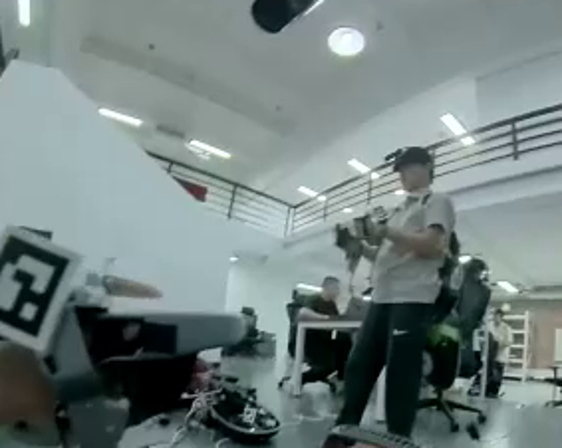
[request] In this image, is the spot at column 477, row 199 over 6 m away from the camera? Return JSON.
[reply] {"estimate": false}
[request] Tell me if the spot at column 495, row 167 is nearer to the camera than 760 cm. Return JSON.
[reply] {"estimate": true}
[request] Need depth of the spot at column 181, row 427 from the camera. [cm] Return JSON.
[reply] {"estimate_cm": 154.3}
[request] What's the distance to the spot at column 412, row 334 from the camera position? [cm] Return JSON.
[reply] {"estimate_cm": 113.9}
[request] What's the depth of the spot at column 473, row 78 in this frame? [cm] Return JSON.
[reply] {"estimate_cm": 465.9}
